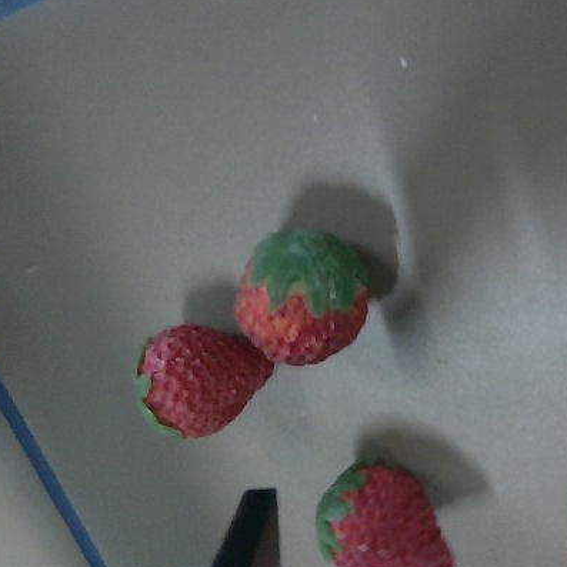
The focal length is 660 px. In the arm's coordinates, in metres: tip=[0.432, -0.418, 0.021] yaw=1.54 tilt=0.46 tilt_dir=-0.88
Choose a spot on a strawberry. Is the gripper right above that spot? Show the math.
Strawberry: pixel (379, 533)
Where the gripper would land: (453, 447)
Offset right in the image ≈ -0.015 m
Offset up in the image ≈ -0.017 m
Image right, in the arm's axes = (cos(yaw), sin(yaw)) = (cos(1.54), sin(1.54)) = (0.031, 1.000)
Image up, in the arm's axes = (-sin(yaw), cos(yaw)) = (-1.000, 0.031)
Move = offset right · image right + offset up · image up = -0.015 · (0.031, 1.000) + (-0.017) · (-1.000, 0.031) = (0.017, -0.016) m
Target = tip + move = (0.432, -0.418) + (0.017, -0.016) = (0.449, -0.434) m
Distance to move = √(0.017² + (-0.016)²) = 0.023 m
Lined up (within 0.02 m)? 0.023 ≥ 0.02, so no
